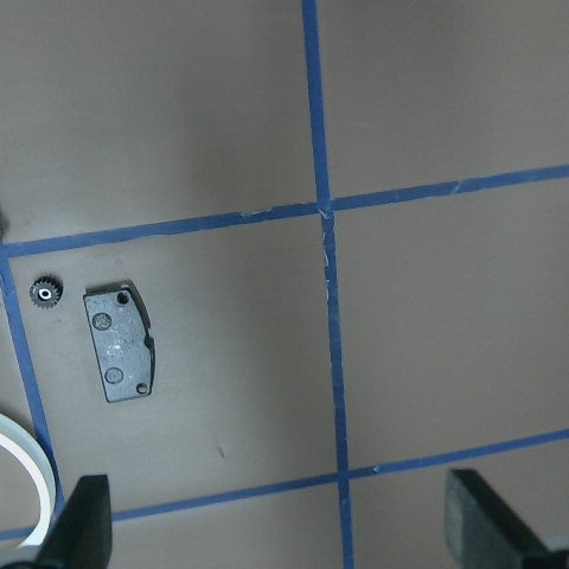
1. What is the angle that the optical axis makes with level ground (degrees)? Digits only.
70
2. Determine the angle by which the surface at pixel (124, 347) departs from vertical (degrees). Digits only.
89
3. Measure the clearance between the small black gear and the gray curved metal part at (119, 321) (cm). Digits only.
1.6
